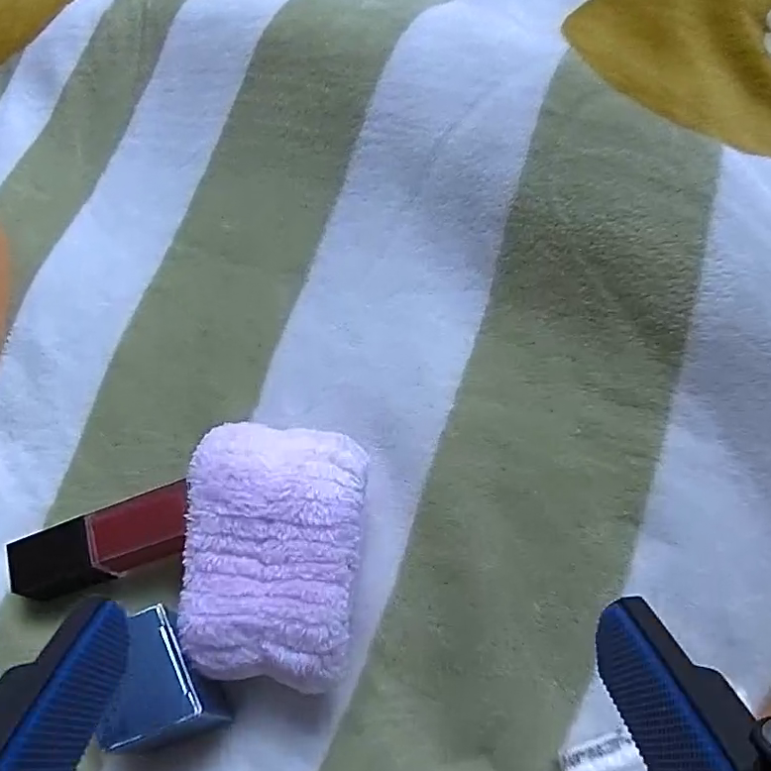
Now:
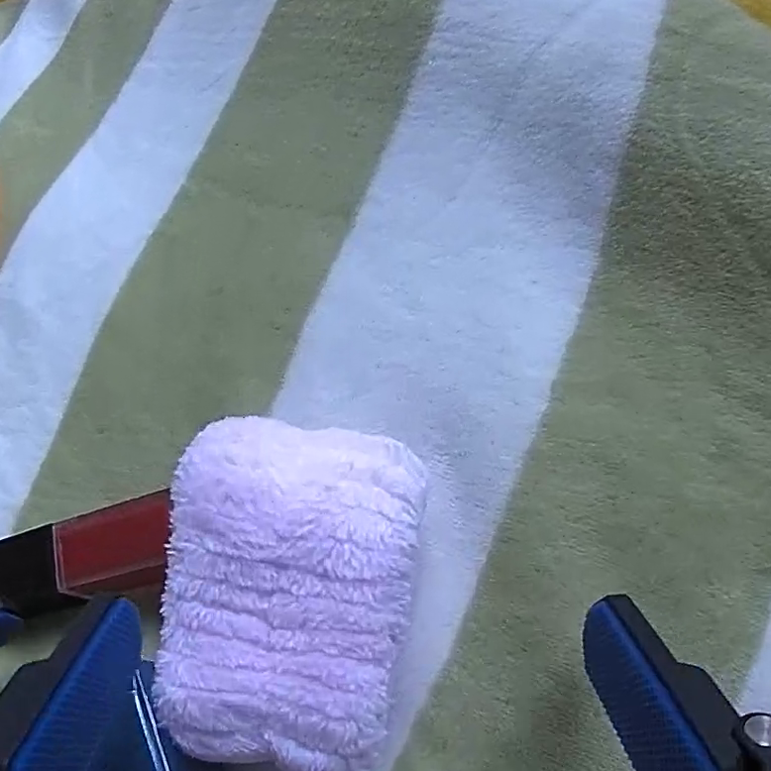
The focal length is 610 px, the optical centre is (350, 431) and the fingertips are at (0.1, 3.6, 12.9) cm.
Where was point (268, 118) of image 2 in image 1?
[236, 192]
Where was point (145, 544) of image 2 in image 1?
[166, 522]
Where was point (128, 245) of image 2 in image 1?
[127, 296]
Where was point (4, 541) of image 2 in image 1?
[40, 533]
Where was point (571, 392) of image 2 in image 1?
[470, 396]
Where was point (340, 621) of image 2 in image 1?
[312, 555]
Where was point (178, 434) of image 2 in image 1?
[181, 440]
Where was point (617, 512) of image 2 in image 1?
[507, 480]
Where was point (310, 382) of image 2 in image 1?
[278, 400]
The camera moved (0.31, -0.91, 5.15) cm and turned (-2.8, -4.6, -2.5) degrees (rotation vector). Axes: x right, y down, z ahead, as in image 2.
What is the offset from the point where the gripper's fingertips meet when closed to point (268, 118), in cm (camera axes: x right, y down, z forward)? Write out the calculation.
In image 1: (236, 192)
Lens distortion: too large to triangulate
Estimated depth: about 16.6 cm
Right of the camera: about -2.5 cm
Down from the camera: about -9.5 cm
From the fingertips = (right, down, depth) - fingertips = (-2.5, -9.5, 16.6) - (0.1, 3.6, 12.9) = (-2.6, -13.1, 3.7) cm
If I closed now, would that point be between the fingertips? no
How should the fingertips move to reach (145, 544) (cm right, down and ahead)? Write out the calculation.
In image 1: (166, 522)
Lens distortion: small
Corrected for the turn = (166, 522) rotated by (2.8, 4.6, 2.5) degrees = (216, 483)
Shift in x = 216 - 145 = 71 px
Pixels from centre = 216 - 350 = -134 px
Depth = (focal length * move right - pixels from centre * move ahead) / shift = (610 * 0.31 - (-134) * 5.15) / 71 = (189.1 - (-690.1)) / 71 = 879.2 / 71 = 12.4 cm
Right of the camera: about -4.4 cm
Down from the camera: about 2.4 cm
From the fingertips = (right, down, depth) - fingertips = (-4.4, 2.4, 12.4) - (0.1, 3.6, 12.9) = (-4.5, -1.2, -0.5) cm
If I closed now, would that point be between the fingertips? maybe
